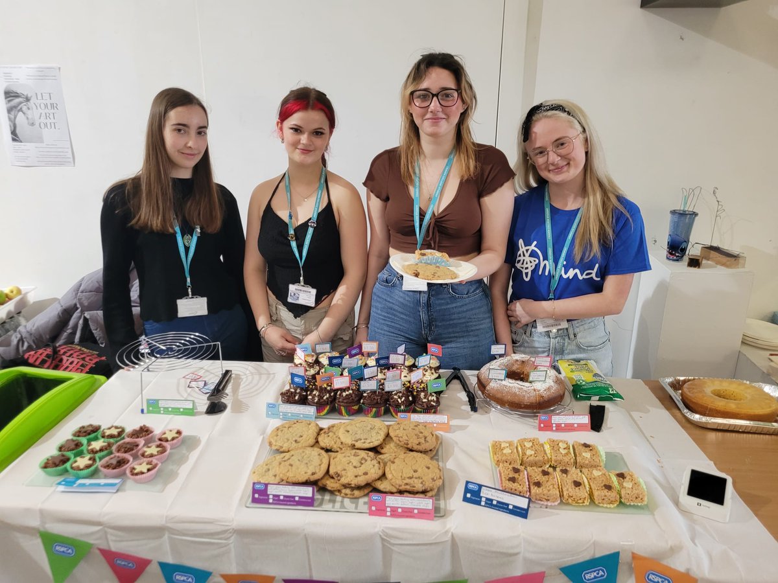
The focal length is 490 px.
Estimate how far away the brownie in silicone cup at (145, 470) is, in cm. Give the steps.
Opposite edges: (126, 470), (158, 470)
Actual size ≈ 8.5 cm
Size in the image = 158 - 126 = 32 px
Distance = focal length * actual size / size in the image = 490 * 8.5 / 32 = 130.2 cm
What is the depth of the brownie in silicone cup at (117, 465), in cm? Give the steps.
Opposite edges: (98, 465), (129, 465)
Actual size ≈ 8.5 cm
Size in the image = 129 - 98 = 31 px
Distance = focal length * actual size / size in the image = 490 * 8.5 / 31 = 134.4 cm
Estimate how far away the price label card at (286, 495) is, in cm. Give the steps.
Opposite edges: (251, 494), (315, 497)
Actual size ≈ 16.1 cm
Size in the image = sqrt((315 - 251)^2 + (497 - 494)^2) = 64 px
Distance = focal length * actual size / size in the image = 490 * 16.1 / 64 = 123.3 cm
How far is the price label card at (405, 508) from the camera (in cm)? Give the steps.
Opposite edges: (368, 504), (434, 509)
Actual size ≈ 16.3 cm
Size in the image = sqrt((434 - 368)^2 + (509 - 504)^2) = 66 px
Distance = focal length * actual size / size in the image = 490 * 16.3 / 66 = 121.0 cm
